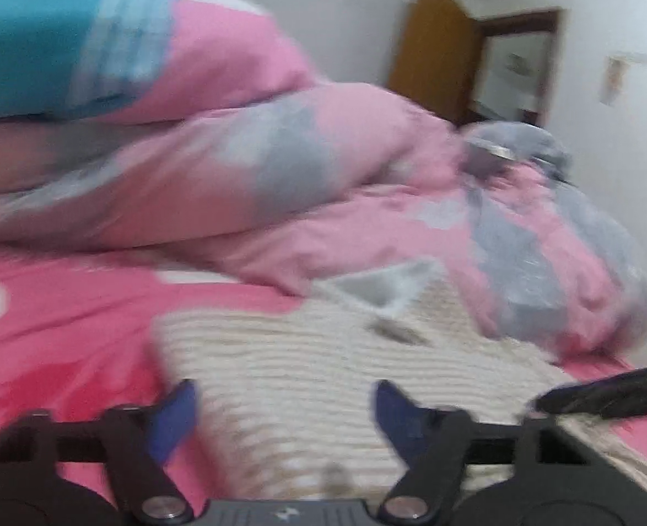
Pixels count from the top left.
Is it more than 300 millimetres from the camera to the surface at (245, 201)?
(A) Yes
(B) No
A
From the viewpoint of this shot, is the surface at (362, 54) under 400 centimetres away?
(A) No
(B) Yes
B
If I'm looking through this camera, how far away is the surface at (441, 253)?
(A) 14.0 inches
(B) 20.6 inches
B
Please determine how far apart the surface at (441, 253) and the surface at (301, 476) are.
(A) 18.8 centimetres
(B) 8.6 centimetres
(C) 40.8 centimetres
C
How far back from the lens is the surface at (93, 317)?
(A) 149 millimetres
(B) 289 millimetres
B
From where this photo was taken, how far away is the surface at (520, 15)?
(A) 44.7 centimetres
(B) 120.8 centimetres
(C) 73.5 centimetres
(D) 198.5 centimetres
D
